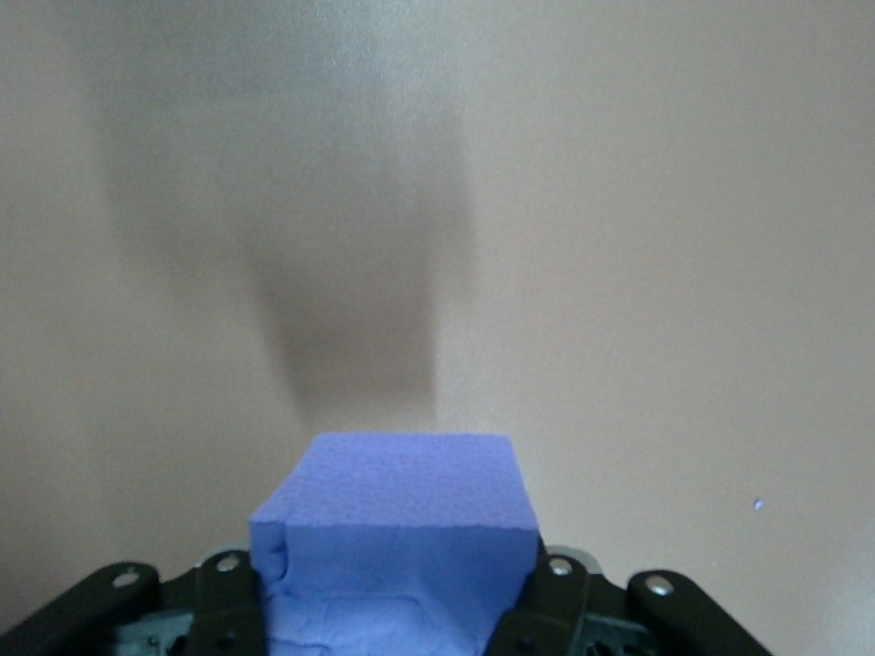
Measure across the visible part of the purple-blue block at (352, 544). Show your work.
Real span ≈ 5.9 cm
Endpoints: (250, 544), (536, 544)
Apparent span = 536 - 250 = 286 px
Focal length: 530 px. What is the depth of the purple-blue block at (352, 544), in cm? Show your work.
Depth = focal length · real span / apparent span = 530 · 5.9 / 286 = 10.9 cm
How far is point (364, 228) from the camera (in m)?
0.230
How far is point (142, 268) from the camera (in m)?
0.222
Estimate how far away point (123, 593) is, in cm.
10.1
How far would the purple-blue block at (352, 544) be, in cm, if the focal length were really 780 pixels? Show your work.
Depth = focal length · real span / apparent span = 780 · 5.9 / 286 = 16.1 cm
